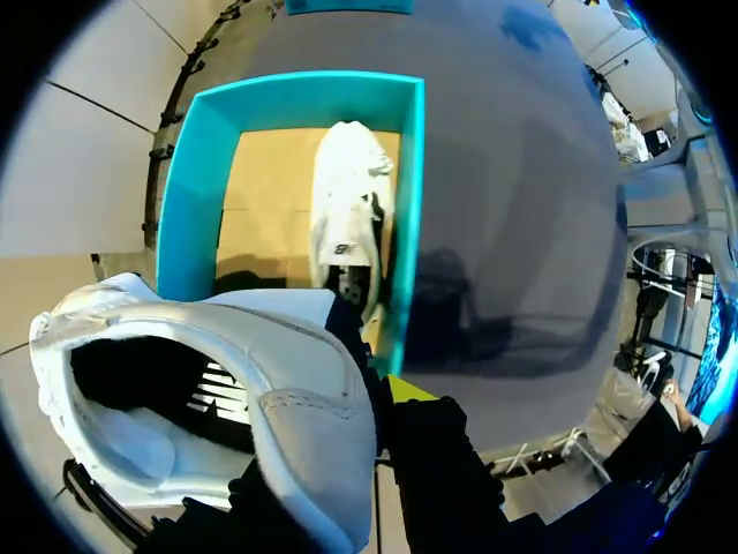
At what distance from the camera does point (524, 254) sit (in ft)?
1.18

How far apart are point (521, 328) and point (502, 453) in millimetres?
1664

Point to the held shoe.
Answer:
(278, 404)

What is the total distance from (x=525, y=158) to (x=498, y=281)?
0.24 meters

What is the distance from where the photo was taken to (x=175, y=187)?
0.22m

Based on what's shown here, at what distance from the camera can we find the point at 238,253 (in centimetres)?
34.8

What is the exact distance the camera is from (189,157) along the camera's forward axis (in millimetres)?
225

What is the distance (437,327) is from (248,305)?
12.52 inches

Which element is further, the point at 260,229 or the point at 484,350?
the point at 484,350

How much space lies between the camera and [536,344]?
375 mm

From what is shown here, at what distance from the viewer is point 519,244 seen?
356 mm

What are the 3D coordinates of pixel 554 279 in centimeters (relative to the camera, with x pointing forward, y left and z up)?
(36.3, -35.4, 0.6)

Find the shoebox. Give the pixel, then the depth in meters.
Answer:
[190, 196], 0.253 meters

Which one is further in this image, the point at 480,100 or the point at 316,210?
the point at 480,100

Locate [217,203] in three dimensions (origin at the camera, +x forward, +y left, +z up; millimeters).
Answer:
(322, 238, 126)

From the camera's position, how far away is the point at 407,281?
0.22 metres

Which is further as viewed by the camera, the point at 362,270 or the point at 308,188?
the point at 308,188

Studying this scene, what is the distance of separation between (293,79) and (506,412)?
0.66 m

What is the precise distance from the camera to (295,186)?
340 mm
